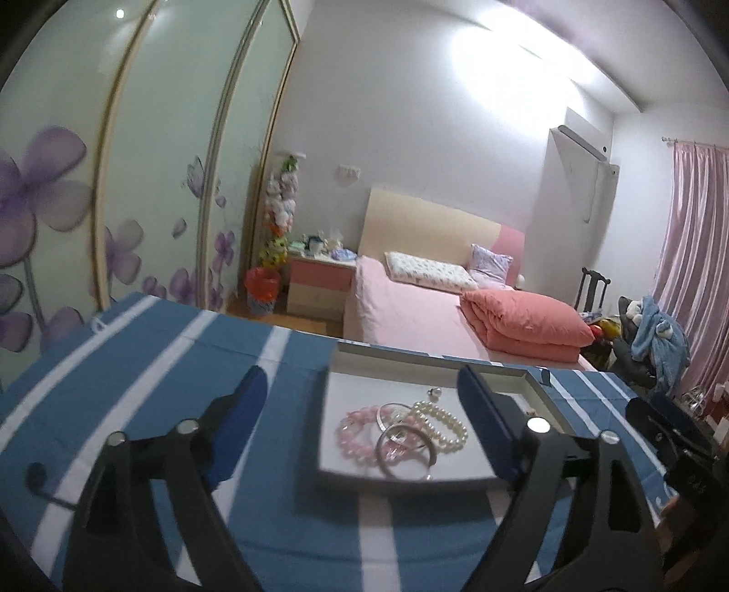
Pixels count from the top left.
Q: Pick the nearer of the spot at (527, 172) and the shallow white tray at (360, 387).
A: shallow white tray at (360, 387)
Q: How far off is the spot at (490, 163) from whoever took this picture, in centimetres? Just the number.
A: 205.4
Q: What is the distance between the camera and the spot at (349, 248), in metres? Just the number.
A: 2.253
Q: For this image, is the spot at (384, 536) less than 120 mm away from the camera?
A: no
